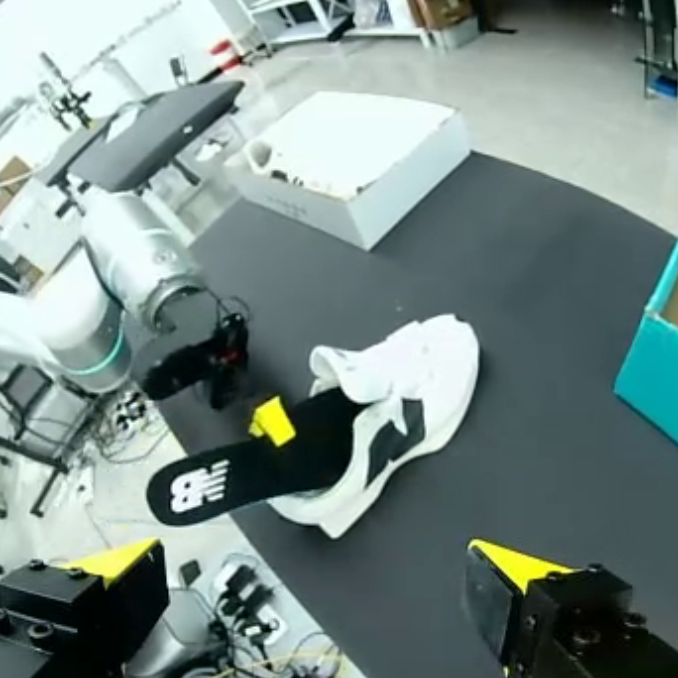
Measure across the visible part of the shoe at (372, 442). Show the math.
Physical size ≈ 22.7 cm
Edges: (347, 529), (406, 325)
Apparent size = √((406 − 347)² + (529 − 325)²) = 212 px
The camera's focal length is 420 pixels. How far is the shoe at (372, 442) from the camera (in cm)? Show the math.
Depth = focal length × physical size / apparent size = 420 × 22.7 / 212 = 45.0 cm
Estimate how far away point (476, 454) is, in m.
0.432
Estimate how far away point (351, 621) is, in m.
0.413
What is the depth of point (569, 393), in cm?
41.2
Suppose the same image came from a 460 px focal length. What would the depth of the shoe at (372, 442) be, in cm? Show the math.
Depth = focal length × physical size / apparent size = 460 × 22.7 / 212 = 49.3 cm
